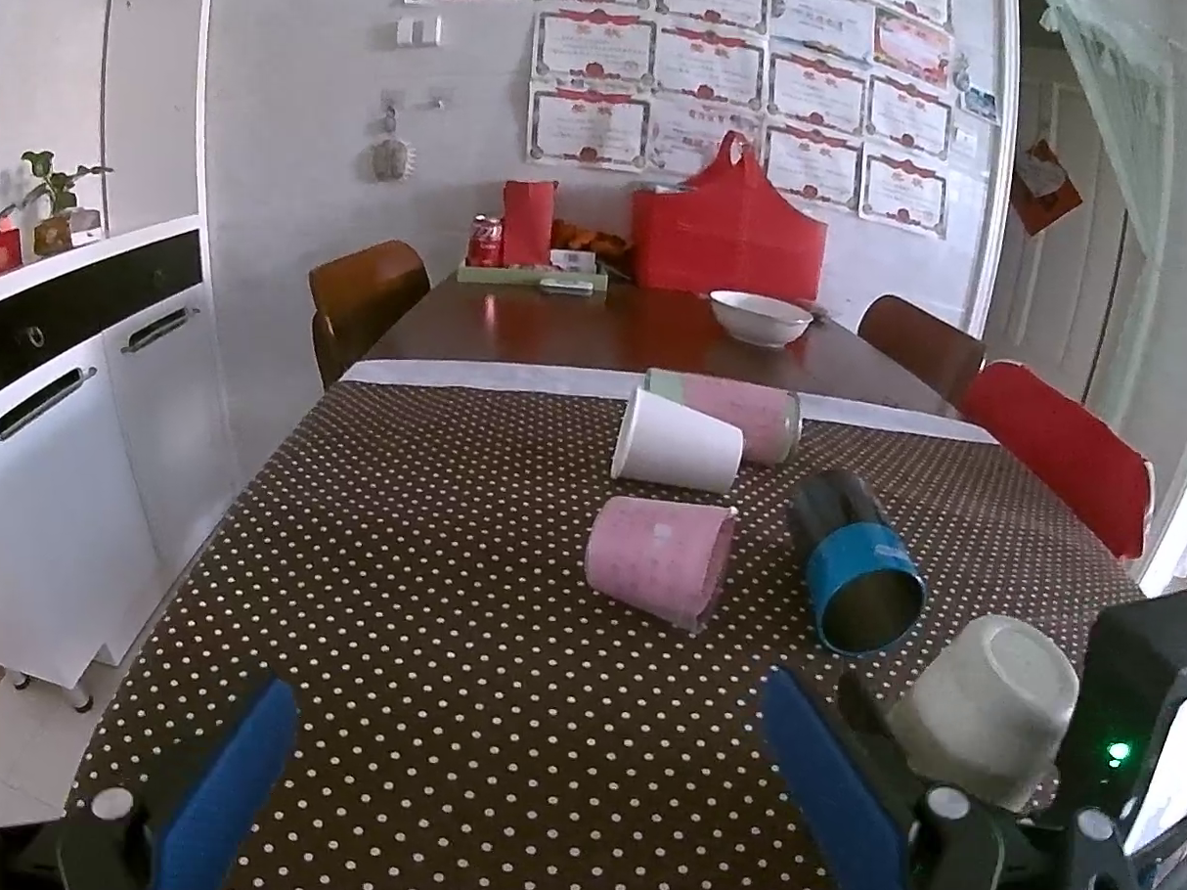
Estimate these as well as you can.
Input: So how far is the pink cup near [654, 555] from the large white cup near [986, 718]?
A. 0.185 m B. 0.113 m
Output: A
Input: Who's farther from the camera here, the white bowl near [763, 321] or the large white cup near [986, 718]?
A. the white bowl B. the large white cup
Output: A
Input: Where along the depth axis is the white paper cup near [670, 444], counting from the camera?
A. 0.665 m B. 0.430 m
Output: B
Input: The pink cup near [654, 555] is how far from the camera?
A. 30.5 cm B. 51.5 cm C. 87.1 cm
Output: A
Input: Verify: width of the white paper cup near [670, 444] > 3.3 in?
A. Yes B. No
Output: B
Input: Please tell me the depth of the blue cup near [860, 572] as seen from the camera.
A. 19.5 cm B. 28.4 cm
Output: B
